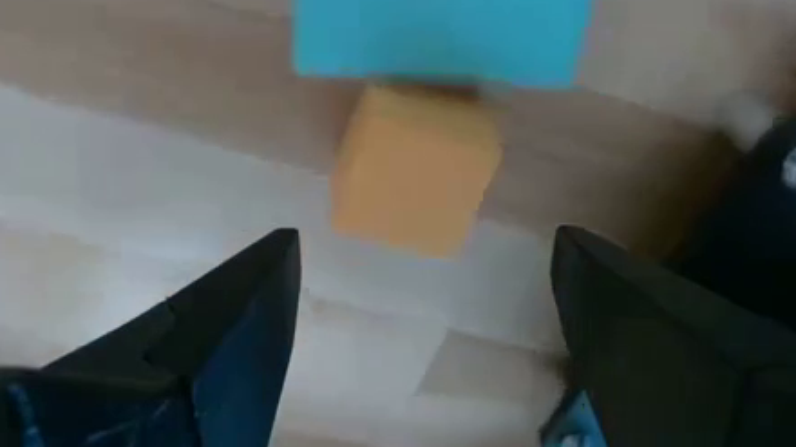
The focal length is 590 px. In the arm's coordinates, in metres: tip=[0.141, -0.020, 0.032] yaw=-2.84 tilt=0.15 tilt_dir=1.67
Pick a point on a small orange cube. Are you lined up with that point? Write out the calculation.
Small orange cube: at (415, 165)
Where the gripper would land: (425, 196)
Gap right in the picture ≈ -0.002 m
Gap up in the picture ≈ 0.008 m
Picture right, in the arm's axes = (cos(yaw), sin(yaw)) = (cos(-2.84), sin(-2.84)) = (-0.955, -0.297)
Picture up, in the arm's axes = (-sin(yaw), cos(yaw)) = (0.297, -0.955)
Move = gap right * picture right + gap up * picture up = -0.002 * (-0.955, -0.297) + 0.008 * (0.297, -0.955) = (0.004, -0.007) m
New position = tip + move = (0.141, -0.020) + (0.004, -0.007) = (0.145, -0.027) m
Distance to move = sqrt(0.004^2 + (-0.007)^2) = 0.008 m
Lined up (within 0.02 m)? 0.008 < 0.02, so yes
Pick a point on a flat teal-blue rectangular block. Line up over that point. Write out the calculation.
Flat teal-blue rectangular block: at (442, 2)
Where the gripper would land: (425, 196)
Gap right in the picture ≈ 0.002 m
Gap up in the picture ≈ 0.038 m
Picture right, in the arm's axes = (cos(yaw), sin(yaw)) = (cos(-2.84), sin(-2.84)) = (-0.955, -0.297)
Picture up, in the arm's axes = (-sin(yaw), cos(yaw)) = (0.297, -0.955)
Move = gap right * picture right + gap up * picture up = 0.002 * (-0.955, -0.297) + 0.038 * (0.297, -0.955) = (0.009, -0.037) m
New position = tip + move = (0.141, -0.020) + (0.009, -0.037) = (0.150, -0.057) m
Distance to move = sqrt(0.009^2 + (-0.037)^2) = 0.038 m
Already lined up (within 0.02 m)? 0.038 >= 0.02, so no
